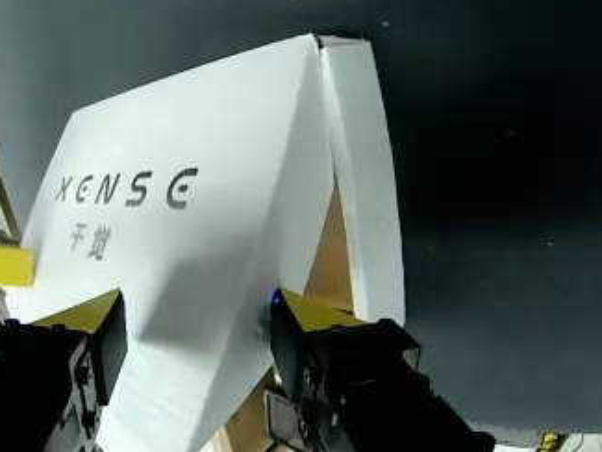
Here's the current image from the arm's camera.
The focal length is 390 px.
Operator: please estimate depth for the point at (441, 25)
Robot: 13.1 centimeters
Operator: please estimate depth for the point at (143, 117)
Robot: 17.7 centimeters
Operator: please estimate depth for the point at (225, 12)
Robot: 17.8 centimeters
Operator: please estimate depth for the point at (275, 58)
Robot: 13.5 centimeters
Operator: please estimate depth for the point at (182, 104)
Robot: 16.2 centimeters
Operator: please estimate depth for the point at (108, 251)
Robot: 16.4 centimeters
